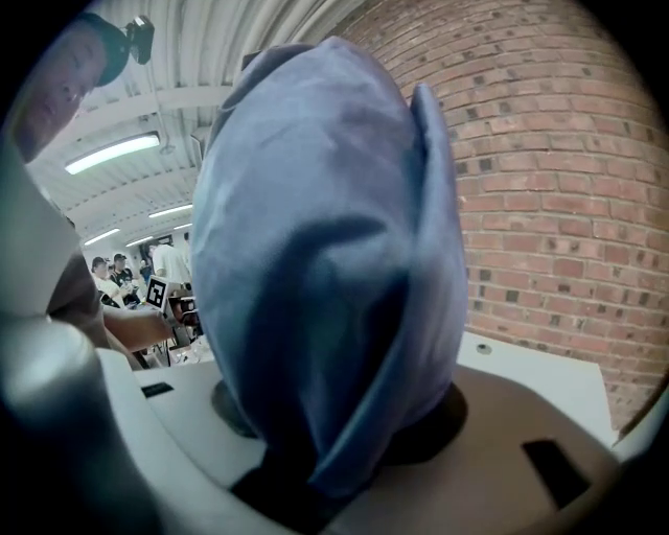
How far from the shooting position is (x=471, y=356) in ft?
1.259

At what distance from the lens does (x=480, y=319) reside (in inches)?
17.70

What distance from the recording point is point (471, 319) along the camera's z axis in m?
0.476

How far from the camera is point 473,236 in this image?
417 mm

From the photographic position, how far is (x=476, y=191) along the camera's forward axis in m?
0.367

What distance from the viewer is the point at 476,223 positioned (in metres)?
0.398
